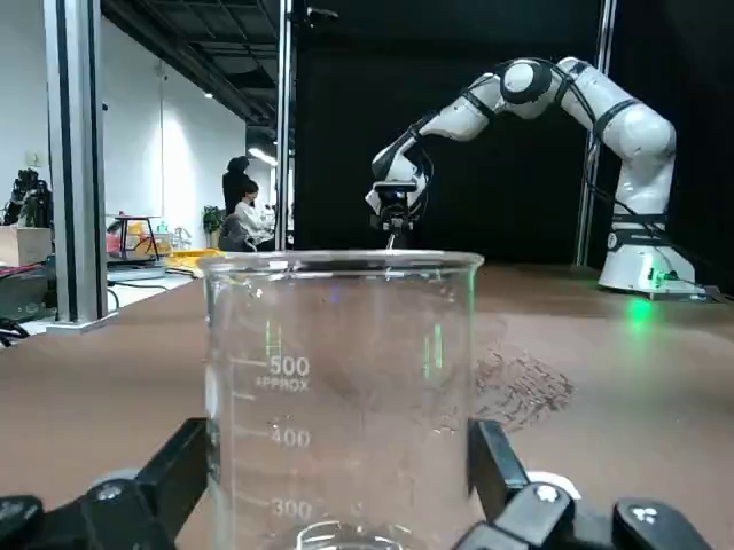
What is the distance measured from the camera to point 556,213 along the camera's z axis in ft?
5.654

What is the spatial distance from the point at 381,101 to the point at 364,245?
0.547 meters

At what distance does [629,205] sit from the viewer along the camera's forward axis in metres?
1.018

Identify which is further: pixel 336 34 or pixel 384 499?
pixel 336 34

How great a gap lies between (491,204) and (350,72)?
72.8 centimetres

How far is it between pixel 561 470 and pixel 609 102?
891 millimetres

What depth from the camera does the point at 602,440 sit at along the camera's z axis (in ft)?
1.031

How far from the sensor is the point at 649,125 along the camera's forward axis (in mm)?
869

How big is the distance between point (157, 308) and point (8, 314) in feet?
0.579

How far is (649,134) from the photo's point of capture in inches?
34.20

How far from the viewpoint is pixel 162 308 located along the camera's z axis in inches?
26.37

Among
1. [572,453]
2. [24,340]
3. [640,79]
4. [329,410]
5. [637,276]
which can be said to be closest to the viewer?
[329,410]

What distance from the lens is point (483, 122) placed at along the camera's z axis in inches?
40.37

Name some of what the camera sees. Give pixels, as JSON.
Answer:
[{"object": "beaker", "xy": [343, 400]}]

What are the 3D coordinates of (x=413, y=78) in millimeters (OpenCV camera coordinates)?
(165, -754, 1645)

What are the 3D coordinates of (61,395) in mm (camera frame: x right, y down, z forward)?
(-244, 91, 350)

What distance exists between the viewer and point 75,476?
248 millimetres

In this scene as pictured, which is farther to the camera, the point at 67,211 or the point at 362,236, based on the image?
the point at 362,236
